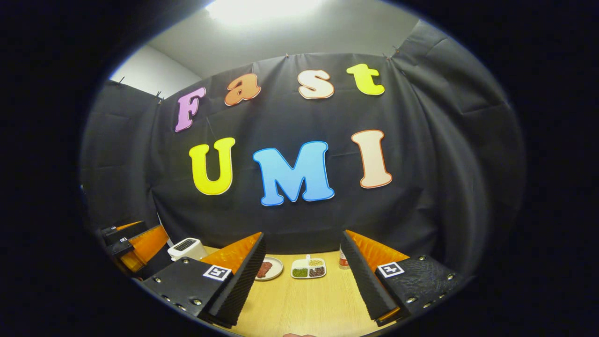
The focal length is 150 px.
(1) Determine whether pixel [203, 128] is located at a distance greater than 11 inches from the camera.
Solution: yep
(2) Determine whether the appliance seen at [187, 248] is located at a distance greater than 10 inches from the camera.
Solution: yep
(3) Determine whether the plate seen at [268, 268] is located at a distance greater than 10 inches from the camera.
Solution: yep
